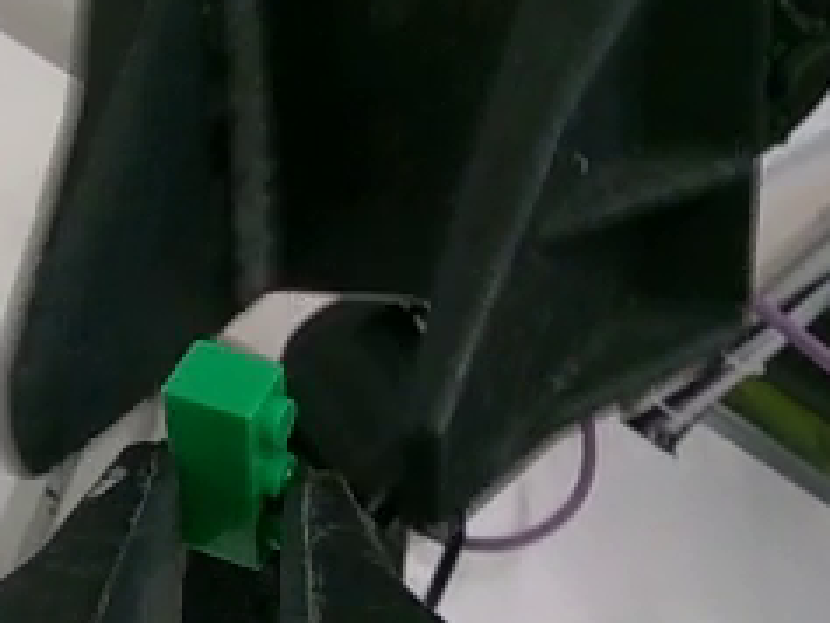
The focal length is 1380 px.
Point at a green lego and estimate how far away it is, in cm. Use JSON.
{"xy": [229, 414], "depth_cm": 13.3}
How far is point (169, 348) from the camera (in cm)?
17.7
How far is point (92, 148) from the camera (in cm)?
16.0
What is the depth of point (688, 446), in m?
0.92
